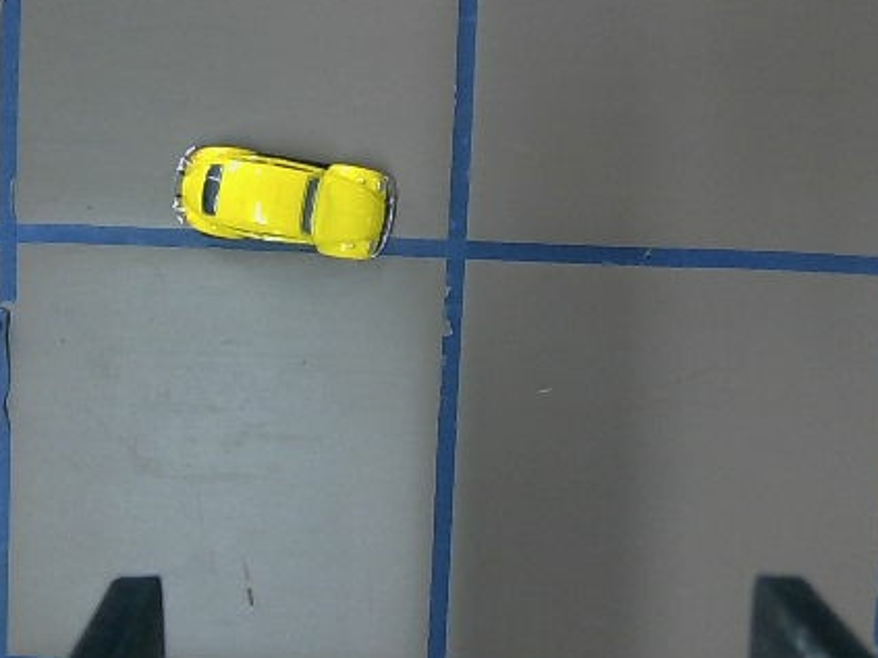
> gripper aperture needed for the yellow beetle car seen at x=233, y=189 in centimeters? Digits only.
3.9
> From this vantage point, how far off is the yellow beetle car seen at x=233, y=189 in centimeters? Digits only.
47.9
> How long is the yellow beetle car seen at x=233, y=189 at its longest point in centimeters? Digits only.
11.3
